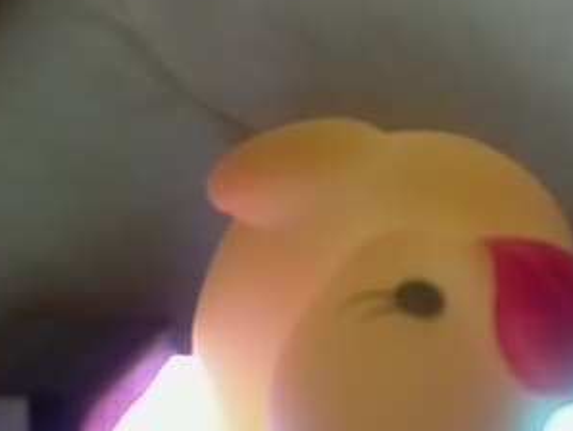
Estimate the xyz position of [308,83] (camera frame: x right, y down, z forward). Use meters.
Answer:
(0.003, -0.016, 0.078)

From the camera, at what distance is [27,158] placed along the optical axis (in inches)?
3.40

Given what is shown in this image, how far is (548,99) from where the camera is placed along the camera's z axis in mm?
74

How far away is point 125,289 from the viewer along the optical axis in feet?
0.292

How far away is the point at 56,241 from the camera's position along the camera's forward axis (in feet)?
0.291

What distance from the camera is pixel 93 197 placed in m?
0.086

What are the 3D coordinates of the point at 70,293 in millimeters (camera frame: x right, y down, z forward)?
(-29, 11, 90)

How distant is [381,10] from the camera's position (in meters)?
0.075

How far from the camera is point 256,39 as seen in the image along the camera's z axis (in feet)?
0.256

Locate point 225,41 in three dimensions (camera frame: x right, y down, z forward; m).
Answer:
(-0.008, -0.022, 0.079)

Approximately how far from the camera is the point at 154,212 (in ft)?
0.281

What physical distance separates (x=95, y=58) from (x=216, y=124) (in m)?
0.018

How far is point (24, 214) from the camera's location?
88 millimetres

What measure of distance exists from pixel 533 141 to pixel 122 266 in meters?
0.056
